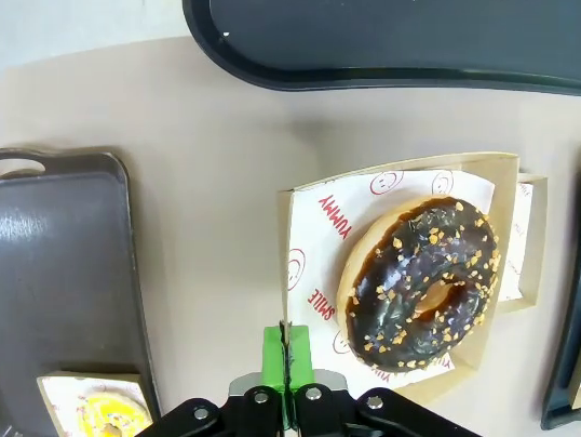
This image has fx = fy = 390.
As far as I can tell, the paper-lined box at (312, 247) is 15.0 centimeters from the camera.
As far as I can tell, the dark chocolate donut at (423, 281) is 15.0 centimeters from the camera.
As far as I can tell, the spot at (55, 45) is 32.4 centimeters from the camera.
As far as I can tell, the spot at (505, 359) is 40.6 centimeters from the camera.
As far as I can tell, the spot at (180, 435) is 8.3 centimeters from the camera.
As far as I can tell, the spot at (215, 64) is 33.7 centimeters from the camera.
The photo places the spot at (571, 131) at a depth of 36.0 centimeters.
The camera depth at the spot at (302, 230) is 14.6 centimeters.
